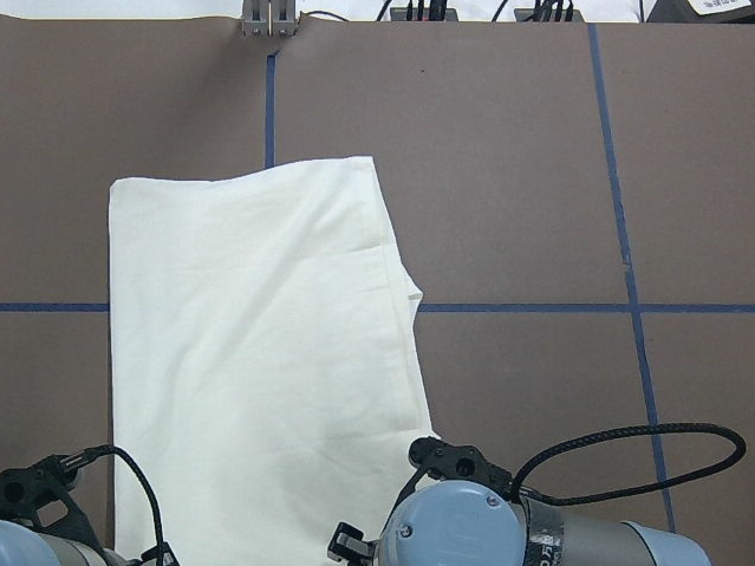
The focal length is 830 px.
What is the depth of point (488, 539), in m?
0.472
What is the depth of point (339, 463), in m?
0.830
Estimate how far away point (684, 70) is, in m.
1.020
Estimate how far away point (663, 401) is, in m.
0.862
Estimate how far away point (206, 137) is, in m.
0.981
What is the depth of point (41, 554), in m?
0.451
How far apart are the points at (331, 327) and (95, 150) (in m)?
0.360
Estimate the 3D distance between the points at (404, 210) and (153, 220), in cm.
28.4
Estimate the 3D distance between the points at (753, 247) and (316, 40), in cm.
57.0
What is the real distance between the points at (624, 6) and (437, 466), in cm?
91.3
